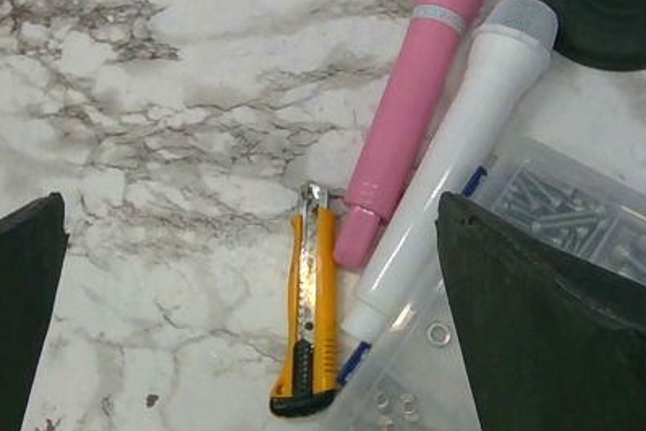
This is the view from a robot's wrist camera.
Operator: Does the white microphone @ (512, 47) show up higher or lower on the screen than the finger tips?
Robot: Higher
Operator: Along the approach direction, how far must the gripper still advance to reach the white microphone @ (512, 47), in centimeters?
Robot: 20.0 centimeters
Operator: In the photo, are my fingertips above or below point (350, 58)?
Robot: Below
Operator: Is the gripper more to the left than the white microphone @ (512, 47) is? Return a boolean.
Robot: True
